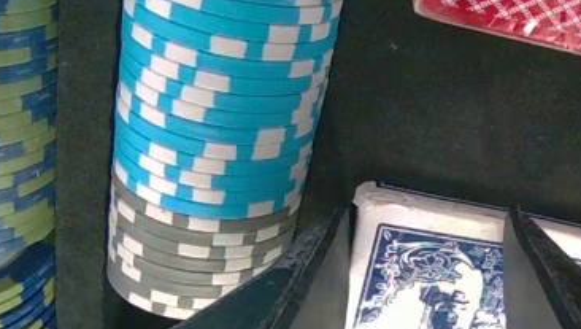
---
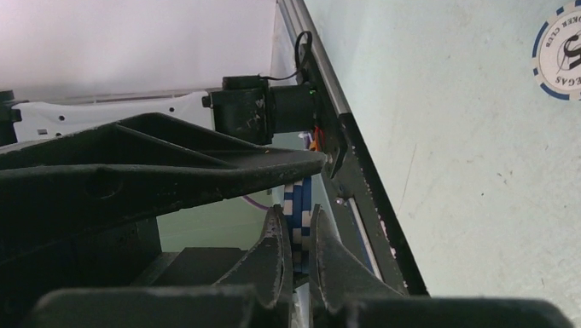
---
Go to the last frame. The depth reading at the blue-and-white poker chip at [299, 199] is 0.132 metres.
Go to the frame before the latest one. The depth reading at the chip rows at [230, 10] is 0.116 metres.
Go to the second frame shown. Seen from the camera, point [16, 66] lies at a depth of 0.701 metres.
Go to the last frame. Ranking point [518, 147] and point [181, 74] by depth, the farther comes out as point [181, 74].
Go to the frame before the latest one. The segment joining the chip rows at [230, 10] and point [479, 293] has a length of 0.082 metres.
